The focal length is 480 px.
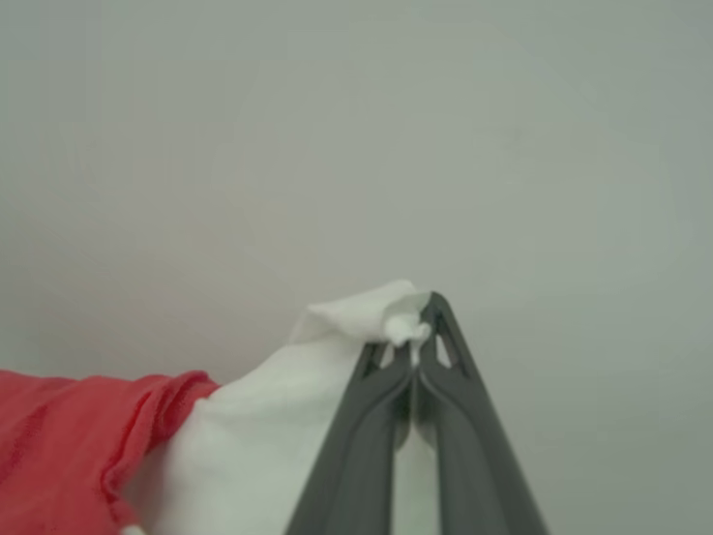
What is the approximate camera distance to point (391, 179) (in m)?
0.291

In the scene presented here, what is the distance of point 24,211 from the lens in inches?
13.98

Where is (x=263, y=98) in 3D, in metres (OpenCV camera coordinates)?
(-0.055, -0.102, 0.293)

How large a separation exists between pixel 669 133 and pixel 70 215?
39.0 centimetres

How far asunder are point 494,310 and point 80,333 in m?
0.313

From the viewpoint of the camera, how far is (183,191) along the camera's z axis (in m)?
0.323

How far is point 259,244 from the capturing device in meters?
0.324

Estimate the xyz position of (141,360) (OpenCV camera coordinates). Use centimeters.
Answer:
(-16.4, 7.2, 37.7)

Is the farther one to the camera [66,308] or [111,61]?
[66,308]

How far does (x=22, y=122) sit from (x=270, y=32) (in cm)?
18.4

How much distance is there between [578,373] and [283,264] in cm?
21.4

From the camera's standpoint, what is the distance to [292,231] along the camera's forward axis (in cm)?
31.6

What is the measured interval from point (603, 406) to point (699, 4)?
0.821 ft

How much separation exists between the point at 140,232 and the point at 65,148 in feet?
0.236

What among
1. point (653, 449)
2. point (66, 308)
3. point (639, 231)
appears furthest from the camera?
point (66, 308)

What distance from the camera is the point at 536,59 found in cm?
25.3

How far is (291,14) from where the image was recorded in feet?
0.901

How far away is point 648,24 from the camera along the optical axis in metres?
0.234

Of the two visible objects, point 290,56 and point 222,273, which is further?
point 222,273

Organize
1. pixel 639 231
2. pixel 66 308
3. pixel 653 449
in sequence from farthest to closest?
pixel 66 308 > pixel 653 449 > pixel 639 231

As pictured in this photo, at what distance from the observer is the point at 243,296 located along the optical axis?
339 millimetres

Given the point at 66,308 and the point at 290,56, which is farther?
the point at 66,308

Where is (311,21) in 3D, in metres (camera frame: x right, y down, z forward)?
(-0.025, -0.140, 0.273)
